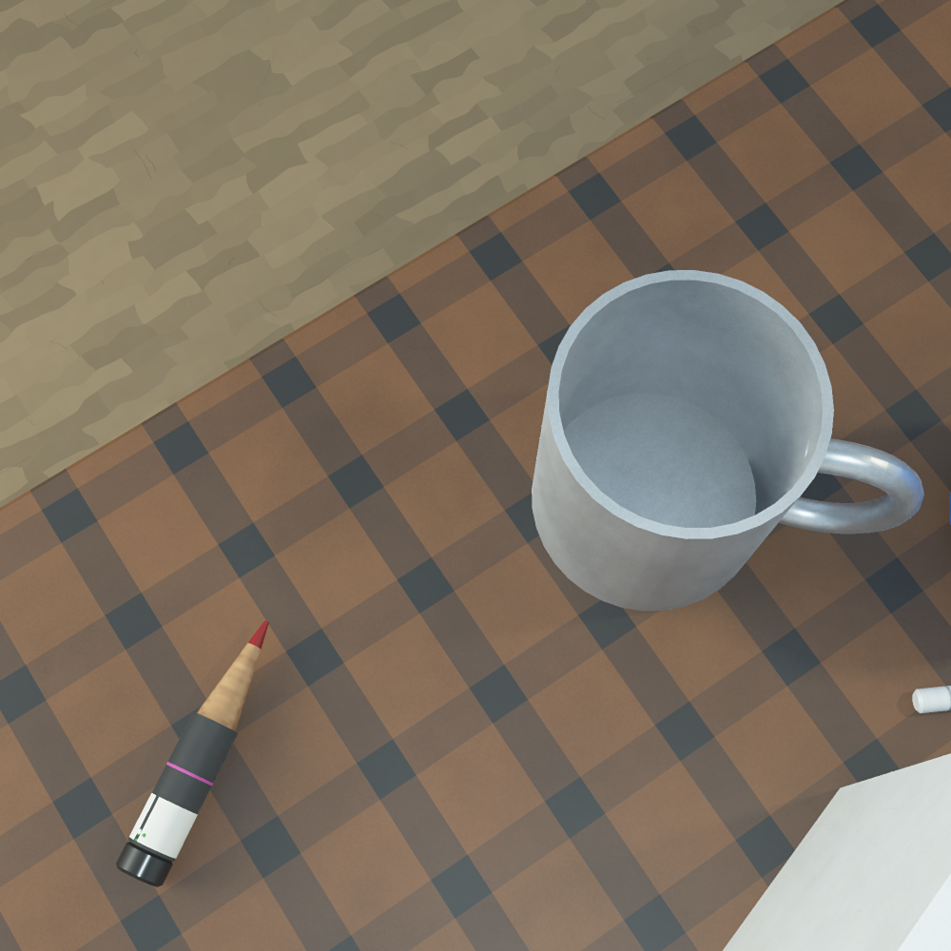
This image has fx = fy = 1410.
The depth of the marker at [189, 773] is 17.0 in.
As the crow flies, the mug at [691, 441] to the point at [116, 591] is 7.8 in.
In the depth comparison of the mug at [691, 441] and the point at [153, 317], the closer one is the mug at [691, 441].
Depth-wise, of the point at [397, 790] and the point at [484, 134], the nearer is the point at [397, 790].
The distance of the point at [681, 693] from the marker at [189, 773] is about 6.2 in.
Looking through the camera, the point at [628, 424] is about 18.8 in away.
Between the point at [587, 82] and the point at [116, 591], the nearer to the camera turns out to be the point at [116, 591].
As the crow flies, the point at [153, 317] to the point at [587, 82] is 19.4 in.
